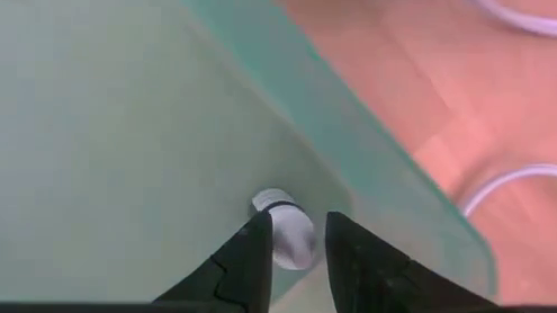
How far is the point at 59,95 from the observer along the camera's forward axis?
128 millimetres

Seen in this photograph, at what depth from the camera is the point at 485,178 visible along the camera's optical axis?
0.158 metres

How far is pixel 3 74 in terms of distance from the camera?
125 mm

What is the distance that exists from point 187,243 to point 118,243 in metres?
0.026

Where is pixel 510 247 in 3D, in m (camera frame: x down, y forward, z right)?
(0.041, 0.164, 0.104)

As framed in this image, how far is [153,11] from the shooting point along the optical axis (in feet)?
0.425

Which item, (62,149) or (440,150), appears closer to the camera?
(62,149)

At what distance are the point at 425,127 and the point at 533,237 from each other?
74 mm

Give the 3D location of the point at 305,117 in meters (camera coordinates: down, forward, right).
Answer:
(-0.015, 0.142, 0.010)

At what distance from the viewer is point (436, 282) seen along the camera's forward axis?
0.064 m

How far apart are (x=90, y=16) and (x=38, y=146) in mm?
50

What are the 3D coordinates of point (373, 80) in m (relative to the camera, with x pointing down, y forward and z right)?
(-0.029, 0.145, 0.037)

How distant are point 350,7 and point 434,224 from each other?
3.81 inches

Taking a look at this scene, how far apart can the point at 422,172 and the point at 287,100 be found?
6.5cm

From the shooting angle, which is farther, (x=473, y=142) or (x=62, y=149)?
(x=473, y=142)

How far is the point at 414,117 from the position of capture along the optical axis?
149 millimetres

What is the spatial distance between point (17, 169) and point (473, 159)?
179mm

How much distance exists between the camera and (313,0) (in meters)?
0.138

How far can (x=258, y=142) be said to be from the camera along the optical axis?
14.1 cm

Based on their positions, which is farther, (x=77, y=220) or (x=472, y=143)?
(x=472, y=143)

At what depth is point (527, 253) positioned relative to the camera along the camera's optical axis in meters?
0.165
